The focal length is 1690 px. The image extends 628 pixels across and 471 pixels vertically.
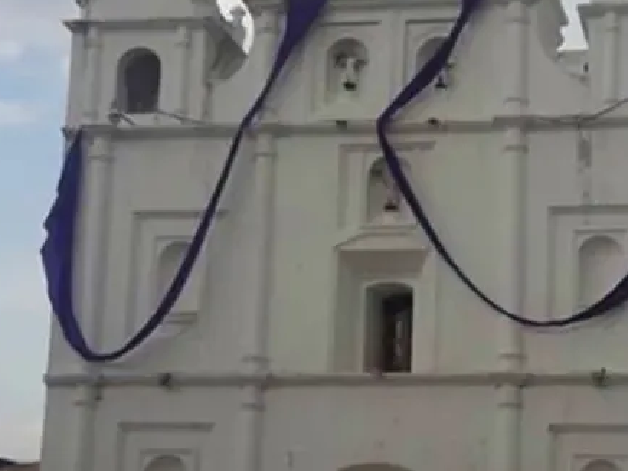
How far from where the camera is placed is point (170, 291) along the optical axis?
24983 mm

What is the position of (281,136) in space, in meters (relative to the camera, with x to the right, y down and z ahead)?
(-0.48, -1.49, 25.63)

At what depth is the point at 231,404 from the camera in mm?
24599

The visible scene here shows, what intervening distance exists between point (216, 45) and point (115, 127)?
6.78 feet

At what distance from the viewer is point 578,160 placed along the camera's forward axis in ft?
79.8

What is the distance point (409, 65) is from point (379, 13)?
0.95m

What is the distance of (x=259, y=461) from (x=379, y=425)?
5.93 feet

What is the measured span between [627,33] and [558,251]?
3443 millimetres

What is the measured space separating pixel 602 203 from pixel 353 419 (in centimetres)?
472

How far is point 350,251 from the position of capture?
24.9 metres

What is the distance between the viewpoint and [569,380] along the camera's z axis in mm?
23371

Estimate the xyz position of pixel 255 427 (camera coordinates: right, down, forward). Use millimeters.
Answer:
(-827, 2734, 24306)

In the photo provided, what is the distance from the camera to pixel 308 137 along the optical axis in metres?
25.5

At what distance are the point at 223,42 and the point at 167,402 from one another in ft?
19.3

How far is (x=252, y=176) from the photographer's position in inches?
1004

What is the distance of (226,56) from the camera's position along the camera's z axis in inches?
1068

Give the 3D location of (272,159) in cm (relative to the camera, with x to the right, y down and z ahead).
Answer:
(-61, -114, 2553)

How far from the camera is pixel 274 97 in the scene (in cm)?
2584
